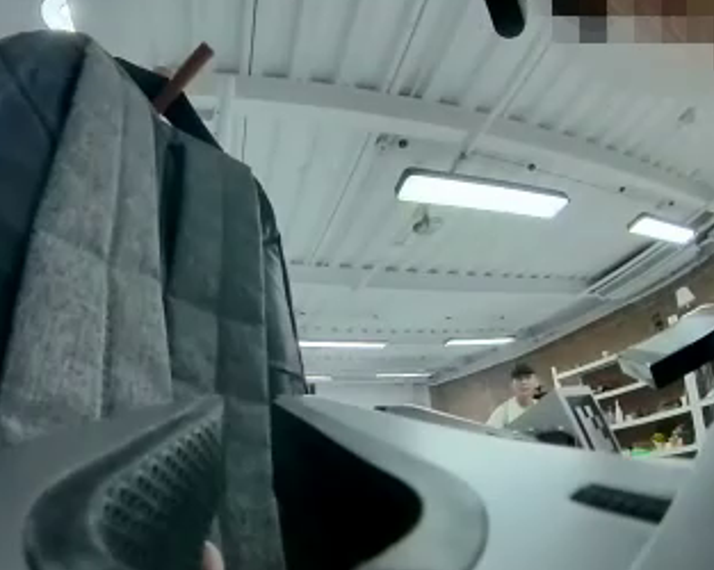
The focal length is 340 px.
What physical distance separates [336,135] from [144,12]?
1147 mm

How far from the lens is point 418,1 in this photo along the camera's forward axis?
1.205 meters

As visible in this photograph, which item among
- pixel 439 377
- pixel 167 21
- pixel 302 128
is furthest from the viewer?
pixel 439 377

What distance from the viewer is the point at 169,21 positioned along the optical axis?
103.5cm

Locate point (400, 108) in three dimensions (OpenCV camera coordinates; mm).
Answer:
(248, -856, 1606)

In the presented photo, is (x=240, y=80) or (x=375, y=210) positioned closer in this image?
(x=240, y=80)

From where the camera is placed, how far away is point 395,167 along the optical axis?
2.075 metres

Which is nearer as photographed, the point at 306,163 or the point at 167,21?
the point at 167,21

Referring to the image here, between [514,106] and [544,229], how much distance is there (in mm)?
1366

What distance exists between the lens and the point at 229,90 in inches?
51.41

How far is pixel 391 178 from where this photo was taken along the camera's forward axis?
2.160 m

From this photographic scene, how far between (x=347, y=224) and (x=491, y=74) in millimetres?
1379

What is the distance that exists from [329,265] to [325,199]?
892mm

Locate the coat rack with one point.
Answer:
[188,69]

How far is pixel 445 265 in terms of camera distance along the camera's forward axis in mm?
3238

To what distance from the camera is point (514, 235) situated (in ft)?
9.554

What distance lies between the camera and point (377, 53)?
55.54 inches

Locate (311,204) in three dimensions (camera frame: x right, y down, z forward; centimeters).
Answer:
(-29.6, -55.0, 229.3)
